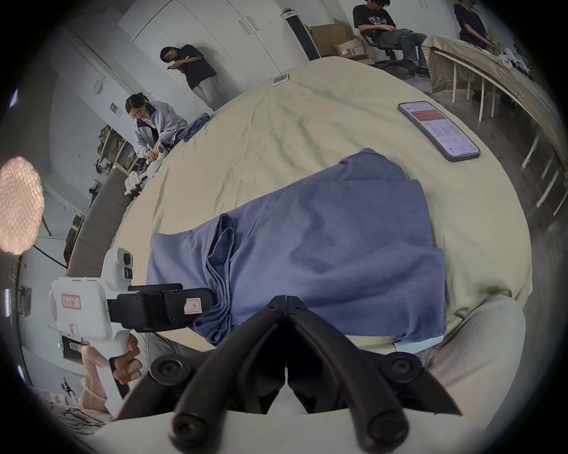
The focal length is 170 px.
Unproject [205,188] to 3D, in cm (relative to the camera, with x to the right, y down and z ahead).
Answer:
(-18.3, -9.1, 35.9)

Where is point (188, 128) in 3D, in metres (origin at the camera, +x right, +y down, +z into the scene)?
(-0.555, -0.572, 0.763)

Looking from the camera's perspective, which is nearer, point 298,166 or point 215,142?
point 298,166

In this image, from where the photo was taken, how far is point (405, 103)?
203 mm

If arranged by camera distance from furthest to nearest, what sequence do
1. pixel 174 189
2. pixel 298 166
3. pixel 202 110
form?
1. pixel 202 110
2. pixel 174 189
3. pixel 298 166

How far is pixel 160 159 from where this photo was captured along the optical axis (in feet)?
3.16

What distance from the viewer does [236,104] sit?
0.66 metres

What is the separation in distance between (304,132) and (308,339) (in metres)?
0.31

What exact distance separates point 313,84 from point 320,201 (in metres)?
0.48

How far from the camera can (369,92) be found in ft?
0.87

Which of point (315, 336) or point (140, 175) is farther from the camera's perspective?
point (140, 175)

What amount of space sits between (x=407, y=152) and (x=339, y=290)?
19.9 centimetres

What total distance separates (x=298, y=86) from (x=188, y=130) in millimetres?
695

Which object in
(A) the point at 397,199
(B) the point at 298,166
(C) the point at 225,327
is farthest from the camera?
(B) the point at 298,166

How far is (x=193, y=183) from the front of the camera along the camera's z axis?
412 mm

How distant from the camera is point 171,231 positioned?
1.171 ft

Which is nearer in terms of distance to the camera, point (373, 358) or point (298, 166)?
point (373, 358)

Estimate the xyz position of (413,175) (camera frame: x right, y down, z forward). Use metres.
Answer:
(0.155, -0.062, 0.157)

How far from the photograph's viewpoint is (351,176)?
164mm

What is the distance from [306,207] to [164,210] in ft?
1.58

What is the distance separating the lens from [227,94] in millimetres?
1854

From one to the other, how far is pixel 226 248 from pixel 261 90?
0.77 metres

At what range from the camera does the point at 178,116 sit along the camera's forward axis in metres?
1.17
